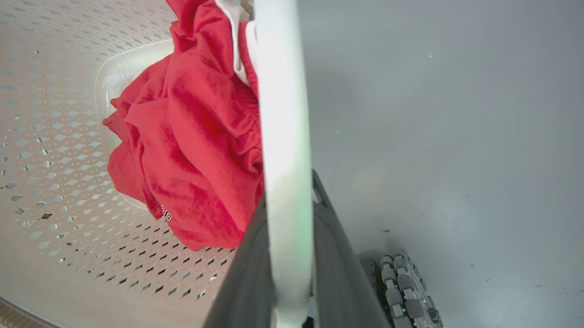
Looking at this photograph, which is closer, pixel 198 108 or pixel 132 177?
pixel 198 108

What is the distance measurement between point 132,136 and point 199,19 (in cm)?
12.2

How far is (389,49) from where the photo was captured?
25.3 cm

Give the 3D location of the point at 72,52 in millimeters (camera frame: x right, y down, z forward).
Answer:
(-234, -117, 231)

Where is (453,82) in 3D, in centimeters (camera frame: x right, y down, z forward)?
(18.9, -9.1, 25.5)

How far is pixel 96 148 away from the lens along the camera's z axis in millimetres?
279

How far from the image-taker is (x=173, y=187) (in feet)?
0.590

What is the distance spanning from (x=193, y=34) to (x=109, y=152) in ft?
0.697

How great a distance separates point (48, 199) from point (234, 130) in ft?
0.833

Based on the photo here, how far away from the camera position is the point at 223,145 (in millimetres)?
152

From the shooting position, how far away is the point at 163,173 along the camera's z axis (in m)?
0.180

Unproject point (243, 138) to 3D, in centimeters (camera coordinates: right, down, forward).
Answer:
(-3.3, -1.6, 15.7)

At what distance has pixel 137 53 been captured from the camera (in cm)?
25.9

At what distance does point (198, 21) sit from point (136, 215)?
22.7cm

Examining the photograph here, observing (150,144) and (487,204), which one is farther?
(487,204)

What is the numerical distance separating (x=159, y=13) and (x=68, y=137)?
184 millimetres

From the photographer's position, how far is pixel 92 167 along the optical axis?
0.274m

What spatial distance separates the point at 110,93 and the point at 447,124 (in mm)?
405

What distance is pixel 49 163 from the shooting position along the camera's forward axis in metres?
0.245

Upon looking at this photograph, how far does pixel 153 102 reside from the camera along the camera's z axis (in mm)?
180

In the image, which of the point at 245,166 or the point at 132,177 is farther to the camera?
the point at 132,177
